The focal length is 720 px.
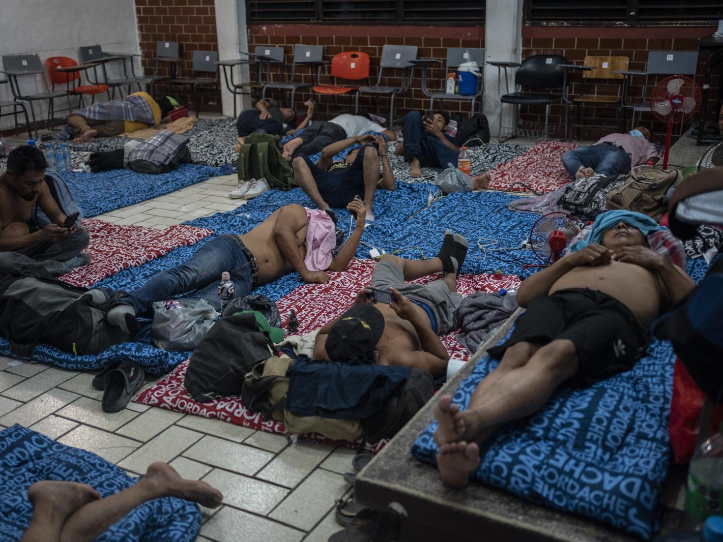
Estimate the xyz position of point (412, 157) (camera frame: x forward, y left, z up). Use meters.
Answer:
(7.51, -0.53, 1.18)

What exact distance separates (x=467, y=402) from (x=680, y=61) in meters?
7.15

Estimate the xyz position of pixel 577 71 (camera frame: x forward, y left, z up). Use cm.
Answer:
(903, -269, 249)

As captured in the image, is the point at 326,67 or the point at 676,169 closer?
the point at 676,169

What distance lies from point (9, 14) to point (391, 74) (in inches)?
216

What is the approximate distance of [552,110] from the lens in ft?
31.0

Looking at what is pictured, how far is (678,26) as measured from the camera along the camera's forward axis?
8397 mm

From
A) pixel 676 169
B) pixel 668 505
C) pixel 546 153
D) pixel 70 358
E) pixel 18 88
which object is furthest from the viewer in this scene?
pixel 18 88

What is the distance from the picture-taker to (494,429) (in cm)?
241

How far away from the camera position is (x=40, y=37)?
1057 centimetres

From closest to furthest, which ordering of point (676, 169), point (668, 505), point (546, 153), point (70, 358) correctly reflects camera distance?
point (668, 505)
point (70, 358)
point (676, 169)
point (546, 153)

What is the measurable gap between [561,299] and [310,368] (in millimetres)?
1074

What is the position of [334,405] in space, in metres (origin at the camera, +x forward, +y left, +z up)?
(2.94, 0.11, -0.55)

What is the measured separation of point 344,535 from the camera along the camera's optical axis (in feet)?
8.23

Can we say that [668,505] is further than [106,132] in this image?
No

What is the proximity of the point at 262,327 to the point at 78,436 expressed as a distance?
98cm

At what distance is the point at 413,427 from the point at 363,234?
316cm

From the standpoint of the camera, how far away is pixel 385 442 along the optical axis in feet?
9.77

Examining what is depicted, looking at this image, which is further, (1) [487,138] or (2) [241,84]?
(2) [241,84]

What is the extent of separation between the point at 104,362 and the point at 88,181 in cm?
432

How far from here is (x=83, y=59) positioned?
11171 millimetres

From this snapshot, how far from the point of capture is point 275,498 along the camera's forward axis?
9.07 feet

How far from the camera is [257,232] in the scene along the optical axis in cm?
472
